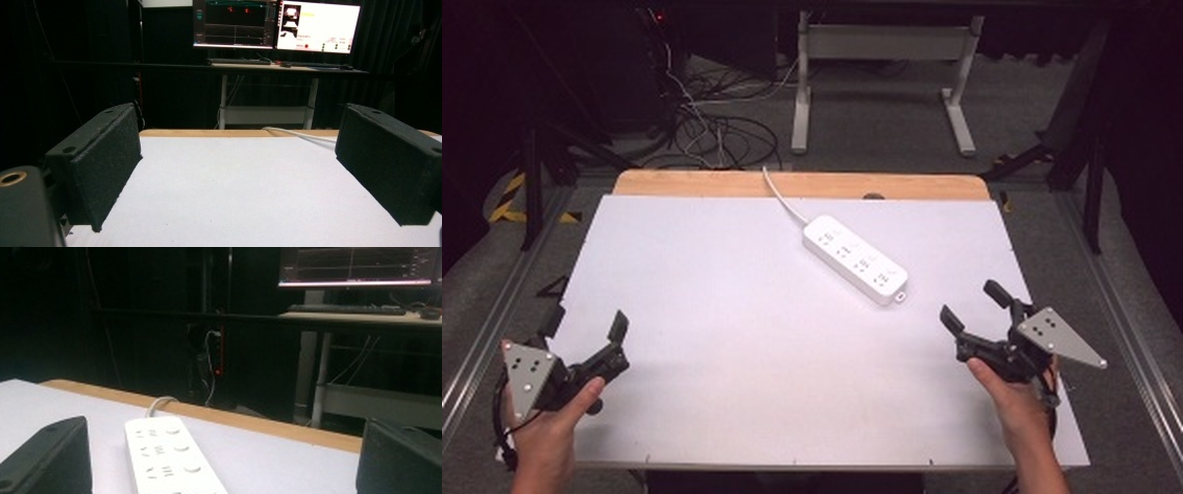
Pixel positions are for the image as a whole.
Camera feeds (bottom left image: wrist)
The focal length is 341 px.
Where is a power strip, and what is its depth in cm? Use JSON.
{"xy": [179, 483], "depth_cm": 29.6}
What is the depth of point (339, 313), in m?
1.388
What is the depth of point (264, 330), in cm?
207.2
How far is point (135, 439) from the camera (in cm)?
36.3
